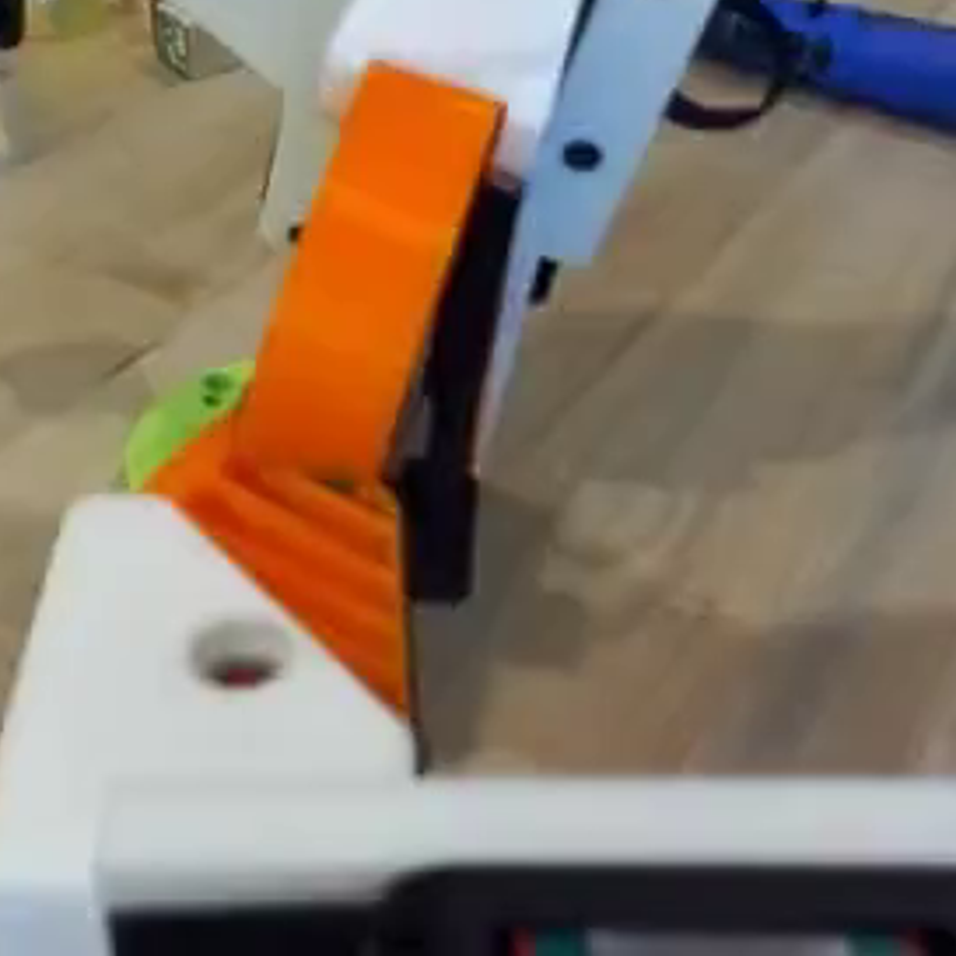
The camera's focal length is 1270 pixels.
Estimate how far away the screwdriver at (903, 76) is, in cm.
58.8
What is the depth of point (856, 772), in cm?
33.0
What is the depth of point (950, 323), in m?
0.491
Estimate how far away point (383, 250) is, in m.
0.152
